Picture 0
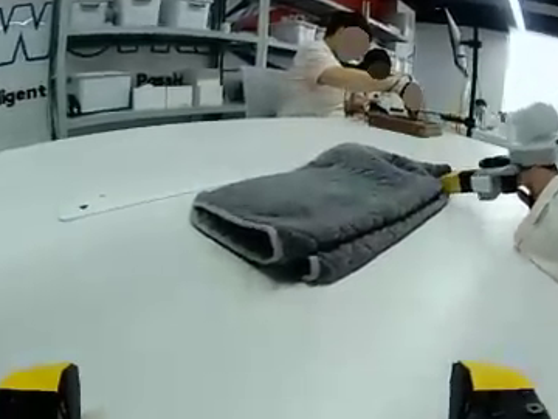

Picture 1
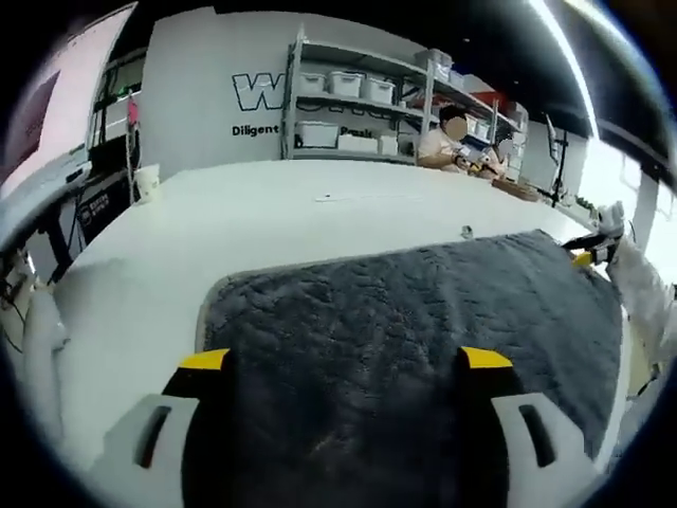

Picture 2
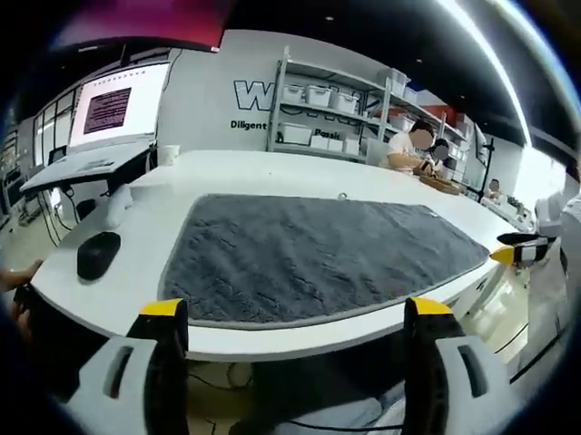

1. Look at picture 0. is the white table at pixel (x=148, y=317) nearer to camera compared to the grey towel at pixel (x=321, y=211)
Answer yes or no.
yes
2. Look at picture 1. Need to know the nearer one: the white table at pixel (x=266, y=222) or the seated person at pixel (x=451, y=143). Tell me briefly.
Going with the white table.
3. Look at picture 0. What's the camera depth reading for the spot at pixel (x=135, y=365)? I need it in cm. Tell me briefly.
Approximately 14.0 cm.
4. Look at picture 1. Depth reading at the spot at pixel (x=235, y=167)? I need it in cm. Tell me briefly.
69.9 cm, roughly.
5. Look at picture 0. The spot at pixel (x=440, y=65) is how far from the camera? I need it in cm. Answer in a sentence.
Its depth is about 535.6 cm.
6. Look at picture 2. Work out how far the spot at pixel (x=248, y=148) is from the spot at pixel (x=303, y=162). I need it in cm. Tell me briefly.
About 204.2 cm apart.
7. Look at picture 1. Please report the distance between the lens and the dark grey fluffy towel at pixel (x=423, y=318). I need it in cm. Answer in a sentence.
The dark grey fluffy towel at pixel (x=423, y=318) sits about 16.4 cm away.
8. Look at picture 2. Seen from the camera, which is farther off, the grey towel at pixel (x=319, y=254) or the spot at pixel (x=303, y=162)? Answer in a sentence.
It's the spot at pixel (x=303, y=162).
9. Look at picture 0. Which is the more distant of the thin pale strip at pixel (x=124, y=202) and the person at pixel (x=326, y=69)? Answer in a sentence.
I'd go with the person.
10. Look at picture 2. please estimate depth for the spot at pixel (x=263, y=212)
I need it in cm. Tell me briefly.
Around 37.6 cm.
